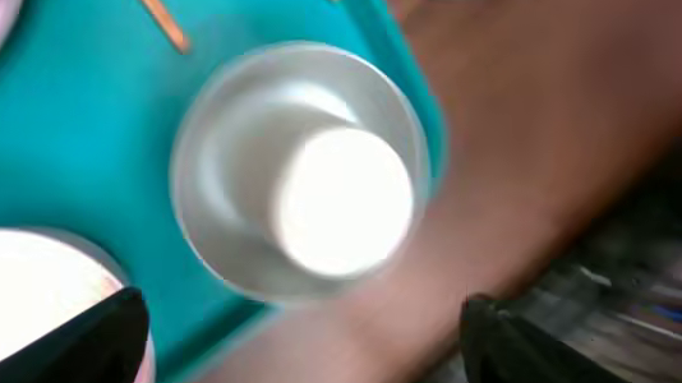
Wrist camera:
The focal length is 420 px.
- For the grey bowl near (229, 162), what's the left/right correction for the gripper? Report lengths in centimetres. No need to be exact.
- left: 4 cm
- How far does the hand have to reach forward to get level with the grey bowl near (229, 162)? Report lengths in centimetres. No need to be exact.
- ~12 cm
